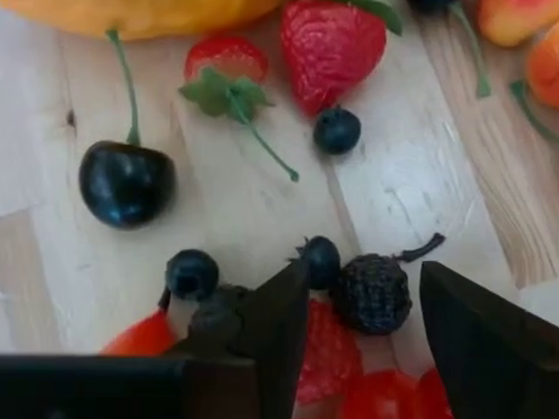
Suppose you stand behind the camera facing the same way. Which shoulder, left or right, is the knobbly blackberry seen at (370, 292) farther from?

Left.

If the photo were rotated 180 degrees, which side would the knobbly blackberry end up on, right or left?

Left.

